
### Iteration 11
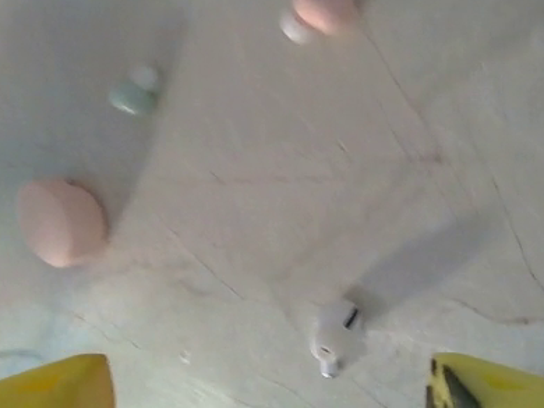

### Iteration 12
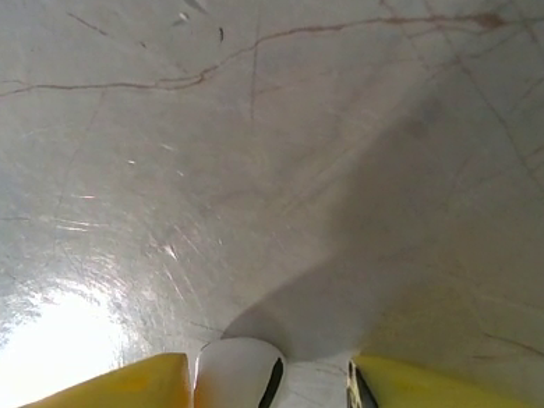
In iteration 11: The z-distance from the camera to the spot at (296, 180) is 20.8 cm.
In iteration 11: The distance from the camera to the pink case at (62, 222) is 27.3 cm.
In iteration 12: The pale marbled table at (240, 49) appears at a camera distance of 6.8 cm.
